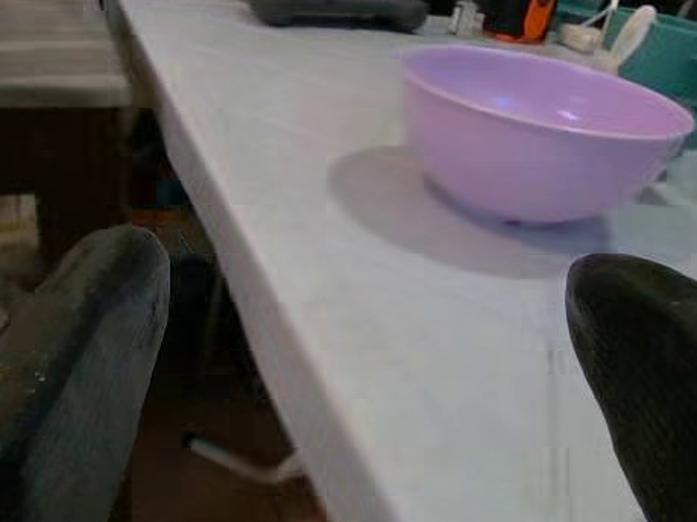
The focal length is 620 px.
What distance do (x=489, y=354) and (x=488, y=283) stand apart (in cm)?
4.8

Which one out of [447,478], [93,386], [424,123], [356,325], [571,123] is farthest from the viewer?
[571,123]

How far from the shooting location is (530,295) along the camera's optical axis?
0.260 m

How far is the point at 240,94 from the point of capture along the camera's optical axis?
16.41 inches

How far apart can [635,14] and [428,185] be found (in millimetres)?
170

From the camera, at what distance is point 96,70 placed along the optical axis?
411mm

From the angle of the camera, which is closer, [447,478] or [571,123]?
[447,478]

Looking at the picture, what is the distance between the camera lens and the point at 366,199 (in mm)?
310

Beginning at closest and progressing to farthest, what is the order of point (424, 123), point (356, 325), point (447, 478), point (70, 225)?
point (447, 478) → point (356, 325) → point (424, 123) → point (70, 225)

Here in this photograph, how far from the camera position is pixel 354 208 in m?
0.300

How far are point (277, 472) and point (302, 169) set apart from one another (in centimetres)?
61.4

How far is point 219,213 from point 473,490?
0.600 ft

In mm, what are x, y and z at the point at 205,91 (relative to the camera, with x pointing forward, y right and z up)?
(410, -96, 114)

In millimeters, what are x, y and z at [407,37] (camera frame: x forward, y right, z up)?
(672, 65, 247)

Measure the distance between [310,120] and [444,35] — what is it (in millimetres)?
380

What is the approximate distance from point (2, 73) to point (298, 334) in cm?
29.2

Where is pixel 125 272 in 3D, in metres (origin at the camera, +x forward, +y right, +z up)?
(0.082, -0.030, -0.002)

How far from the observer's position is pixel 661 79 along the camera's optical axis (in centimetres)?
36.8

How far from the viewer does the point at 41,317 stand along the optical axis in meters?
0.069

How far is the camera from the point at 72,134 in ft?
1.332

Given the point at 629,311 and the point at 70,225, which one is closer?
the point at 629,311

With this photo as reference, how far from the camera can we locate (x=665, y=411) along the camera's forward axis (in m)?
0.077

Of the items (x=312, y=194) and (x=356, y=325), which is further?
(x=312, y=194)
